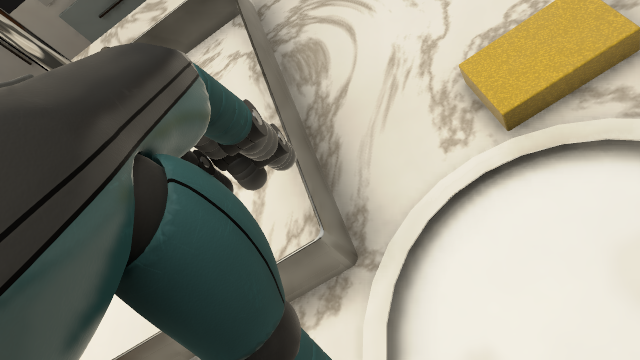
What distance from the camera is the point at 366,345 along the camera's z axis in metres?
0.406

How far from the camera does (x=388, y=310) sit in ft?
1.319

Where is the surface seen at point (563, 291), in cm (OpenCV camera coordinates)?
(18.2, 8.4, 36.1)

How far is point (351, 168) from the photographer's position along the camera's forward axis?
51.9 centimetres

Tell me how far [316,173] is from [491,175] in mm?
173

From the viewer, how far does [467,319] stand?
0.385m

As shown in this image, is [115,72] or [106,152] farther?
[115,72]

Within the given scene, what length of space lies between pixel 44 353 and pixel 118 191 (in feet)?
0.081

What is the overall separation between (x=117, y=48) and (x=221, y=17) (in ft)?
2.300

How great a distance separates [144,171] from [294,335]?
53 mm

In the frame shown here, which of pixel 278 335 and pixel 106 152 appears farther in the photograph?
pixel 278 335

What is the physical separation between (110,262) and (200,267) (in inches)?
0.77

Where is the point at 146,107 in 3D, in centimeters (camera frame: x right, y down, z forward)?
(-3.5, -1.5, 9.7)

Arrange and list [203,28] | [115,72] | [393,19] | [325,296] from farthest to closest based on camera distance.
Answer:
[203,28]
[393,19]
[325,296]
[115,72]

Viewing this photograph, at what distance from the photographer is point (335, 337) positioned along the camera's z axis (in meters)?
0.438

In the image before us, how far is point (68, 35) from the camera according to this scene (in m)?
2.314

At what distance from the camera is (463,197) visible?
1.425ft

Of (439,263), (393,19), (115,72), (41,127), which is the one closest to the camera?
(41,127)

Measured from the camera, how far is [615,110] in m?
0.410

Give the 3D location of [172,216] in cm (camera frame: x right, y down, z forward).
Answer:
(-2.6, 0.7, 8.6)

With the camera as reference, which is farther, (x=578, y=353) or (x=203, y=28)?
(x=203, y=28)

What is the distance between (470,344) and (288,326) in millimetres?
306

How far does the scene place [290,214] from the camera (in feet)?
1.741
